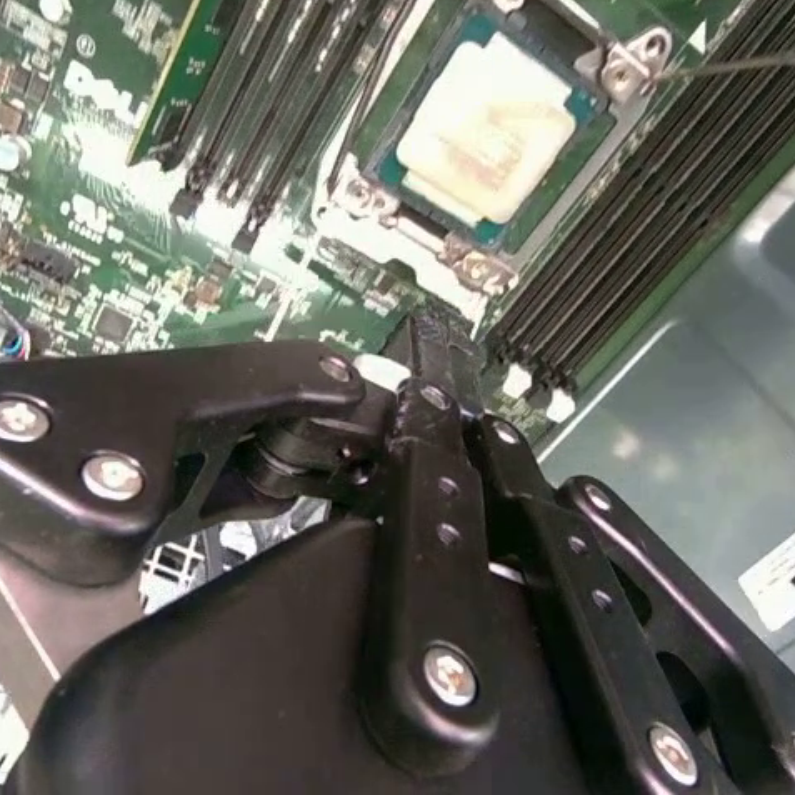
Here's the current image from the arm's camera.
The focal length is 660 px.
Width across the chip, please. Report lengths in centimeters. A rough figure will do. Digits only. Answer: 4
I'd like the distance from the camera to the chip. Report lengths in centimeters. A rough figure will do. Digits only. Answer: 20
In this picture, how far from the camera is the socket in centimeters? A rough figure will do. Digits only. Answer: 21
